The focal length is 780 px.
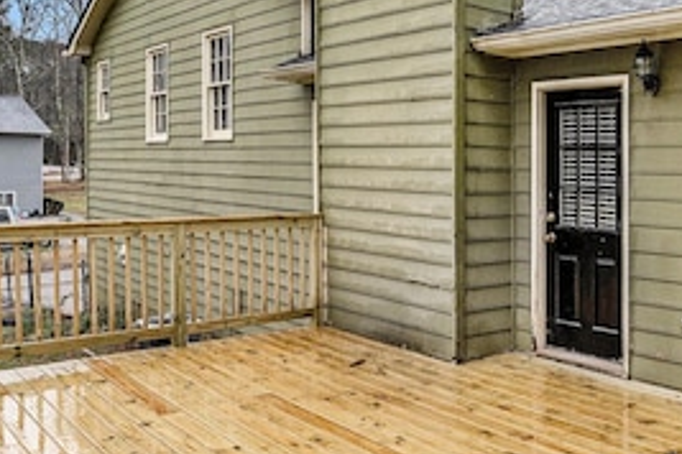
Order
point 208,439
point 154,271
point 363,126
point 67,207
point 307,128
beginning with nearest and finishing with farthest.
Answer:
point 208,439, point 363,126, point 307,128, point 154,271, point 67,207

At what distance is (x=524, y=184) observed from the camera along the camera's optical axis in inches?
215

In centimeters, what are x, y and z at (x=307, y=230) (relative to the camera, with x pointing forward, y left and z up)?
(684, 23, -2)

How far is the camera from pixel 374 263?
6214 millimetres

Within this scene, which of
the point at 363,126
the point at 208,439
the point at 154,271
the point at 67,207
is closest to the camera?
the point at 208,439

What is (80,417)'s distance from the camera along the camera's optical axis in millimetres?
4676

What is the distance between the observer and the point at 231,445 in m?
4.12

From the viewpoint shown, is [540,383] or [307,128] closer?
[540,383]

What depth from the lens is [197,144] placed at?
9.64 m

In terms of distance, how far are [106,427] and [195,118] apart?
5749 mm

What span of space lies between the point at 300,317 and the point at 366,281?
0.70 metres

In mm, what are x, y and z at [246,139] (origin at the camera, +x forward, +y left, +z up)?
(8628, 933, 956)

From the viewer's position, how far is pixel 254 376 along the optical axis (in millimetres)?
5381

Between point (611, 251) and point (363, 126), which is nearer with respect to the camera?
point (611, 251)

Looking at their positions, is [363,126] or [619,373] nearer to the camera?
[619,373]

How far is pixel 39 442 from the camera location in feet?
14.1

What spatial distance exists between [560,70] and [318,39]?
95.1 inches

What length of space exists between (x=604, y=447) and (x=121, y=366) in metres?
3.40

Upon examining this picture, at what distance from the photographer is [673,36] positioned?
13.7 ft

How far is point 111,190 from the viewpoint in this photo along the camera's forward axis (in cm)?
1205

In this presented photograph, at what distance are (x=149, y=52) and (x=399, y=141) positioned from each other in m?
5.84

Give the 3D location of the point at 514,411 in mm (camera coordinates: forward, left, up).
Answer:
(4333, -988, -1038)

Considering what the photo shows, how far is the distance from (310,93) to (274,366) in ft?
9.65
